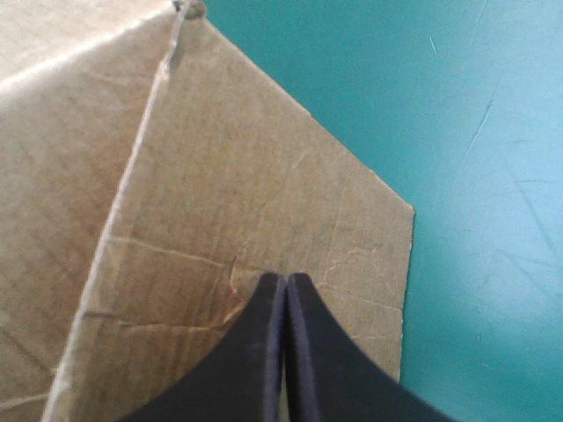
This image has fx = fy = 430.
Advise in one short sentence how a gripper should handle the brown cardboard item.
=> Grip it gently along an edge so the creased cardboard isn't crushed.
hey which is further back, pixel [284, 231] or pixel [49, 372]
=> pixel [284, 231]
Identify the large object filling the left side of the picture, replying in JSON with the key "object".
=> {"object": "cardboard box"}
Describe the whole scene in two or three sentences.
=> A brown, creased cardboard box is seen close up, taking up much of the left and middle of the view. Behind it is a smooth teal surface with some faint scratches. A dark, pointed shape, probably part of the gripper, rises from the bottom edge in front of the box.
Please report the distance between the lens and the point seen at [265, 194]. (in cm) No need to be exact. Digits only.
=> 13
